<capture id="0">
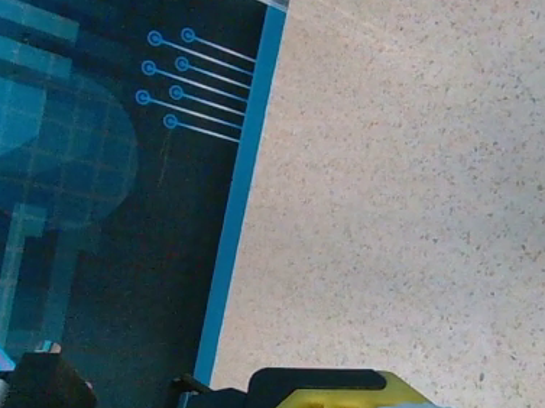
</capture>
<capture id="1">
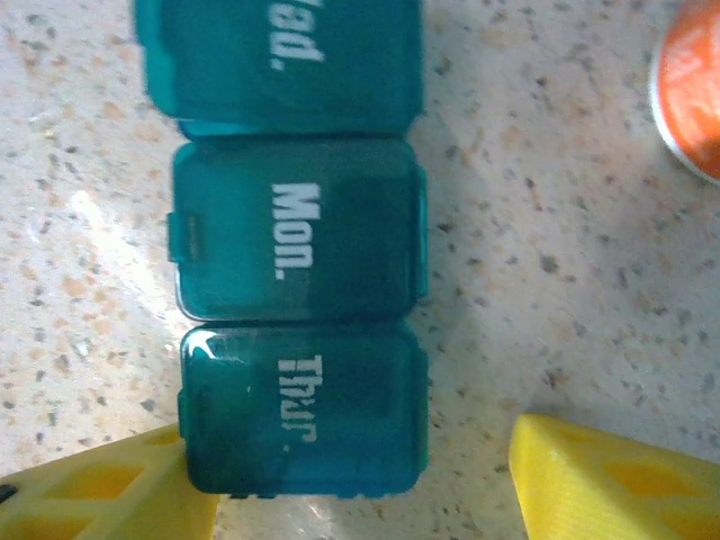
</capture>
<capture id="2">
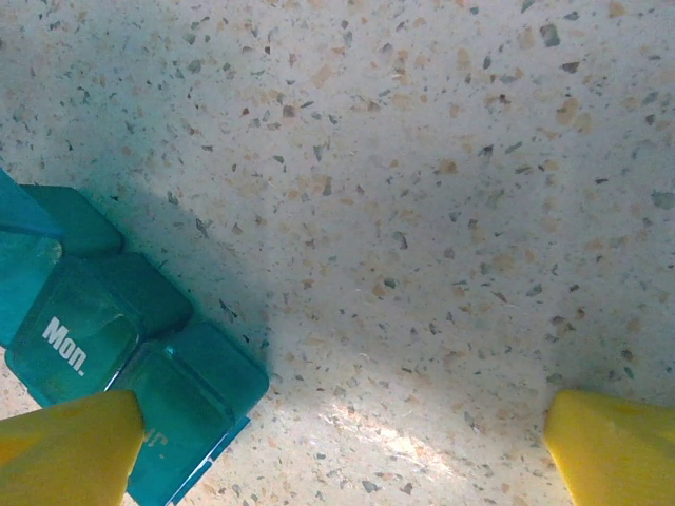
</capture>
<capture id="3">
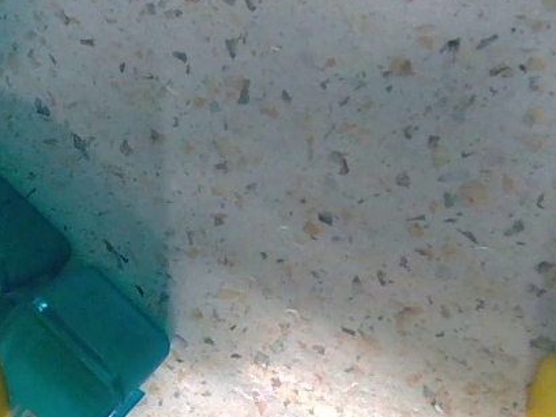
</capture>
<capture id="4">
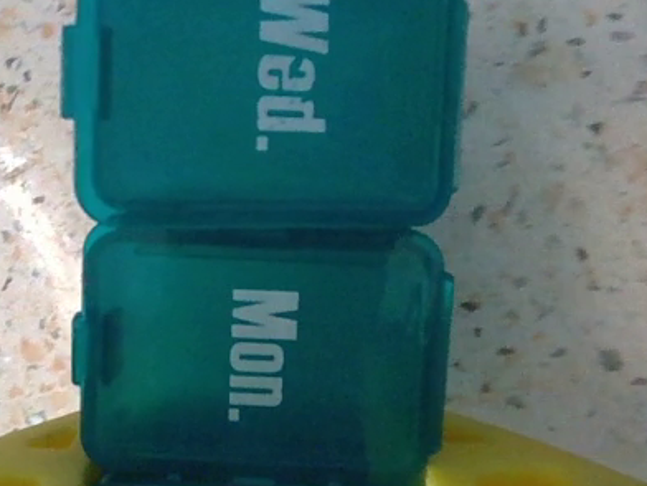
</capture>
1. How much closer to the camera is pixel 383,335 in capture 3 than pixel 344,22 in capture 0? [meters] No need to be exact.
0.49 m
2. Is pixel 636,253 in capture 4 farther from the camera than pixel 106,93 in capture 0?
no
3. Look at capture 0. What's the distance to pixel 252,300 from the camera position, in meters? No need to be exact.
roughly 0.63 m
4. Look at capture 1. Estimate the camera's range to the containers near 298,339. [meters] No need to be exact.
roughly 0.07 m
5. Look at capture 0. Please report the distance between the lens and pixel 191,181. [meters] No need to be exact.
roughly 0.75 m
